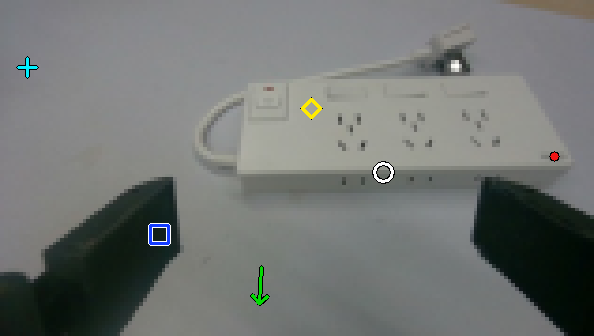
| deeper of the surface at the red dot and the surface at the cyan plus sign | The surface at the cyan plus sign |
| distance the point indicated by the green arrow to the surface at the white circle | 10.9 cm |
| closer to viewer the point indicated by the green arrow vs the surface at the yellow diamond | The point indicated by the green arrow |
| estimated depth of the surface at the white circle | 19.5 cm |
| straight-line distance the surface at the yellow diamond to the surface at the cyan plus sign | 30.5 cm |
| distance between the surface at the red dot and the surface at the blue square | 23.0 cm |
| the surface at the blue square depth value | 7.9 cm |
